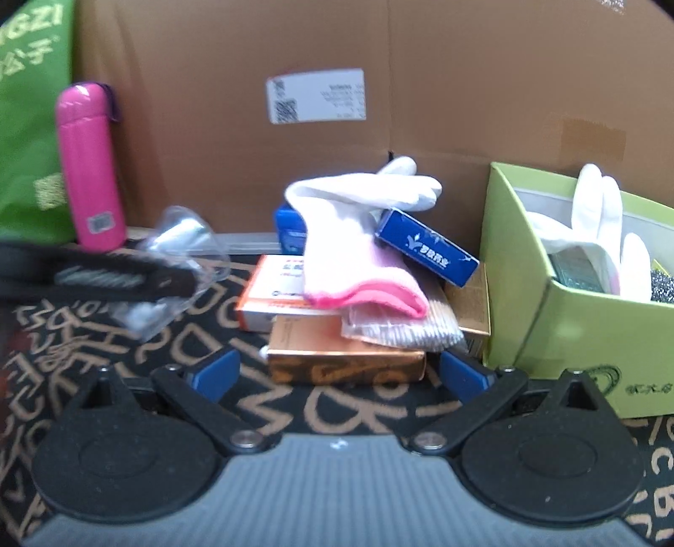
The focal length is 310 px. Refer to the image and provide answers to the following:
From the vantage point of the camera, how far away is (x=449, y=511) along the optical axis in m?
0.04

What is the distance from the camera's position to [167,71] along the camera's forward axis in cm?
20.2

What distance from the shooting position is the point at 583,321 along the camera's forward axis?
0.294 feet

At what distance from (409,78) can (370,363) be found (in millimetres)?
203

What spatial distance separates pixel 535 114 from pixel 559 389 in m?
0.22

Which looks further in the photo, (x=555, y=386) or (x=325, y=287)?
(x=325, y=287)

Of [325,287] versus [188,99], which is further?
[188,99]

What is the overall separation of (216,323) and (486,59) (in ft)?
0.89

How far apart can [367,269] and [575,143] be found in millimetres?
216

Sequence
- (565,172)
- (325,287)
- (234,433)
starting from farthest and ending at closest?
(565,172)
(325,287)
(234,433)

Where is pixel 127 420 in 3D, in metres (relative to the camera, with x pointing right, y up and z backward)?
(-0.049, -0.032, -0.054)

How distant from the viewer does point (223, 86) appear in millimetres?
213

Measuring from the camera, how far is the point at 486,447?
5.3 centimetres

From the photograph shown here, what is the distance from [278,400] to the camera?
0.14 metres

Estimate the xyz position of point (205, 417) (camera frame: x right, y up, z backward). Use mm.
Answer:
(-32, -33, -64)

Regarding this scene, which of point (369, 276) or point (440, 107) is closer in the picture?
point (369, 276)

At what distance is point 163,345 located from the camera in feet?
0.55

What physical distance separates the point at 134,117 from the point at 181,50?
3.27 inches

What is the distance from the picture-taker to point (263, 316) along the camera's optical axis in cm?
17.1

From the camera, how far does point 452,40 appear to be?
173 millimetres

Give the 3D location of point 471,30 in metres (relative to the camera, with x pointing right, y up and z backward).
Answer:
(0.097, 0.186, -0.164)

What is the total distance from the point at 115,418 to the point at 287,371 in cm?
10.0

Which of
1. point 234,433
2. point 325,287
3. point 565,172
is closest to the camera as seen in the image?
point 234,433
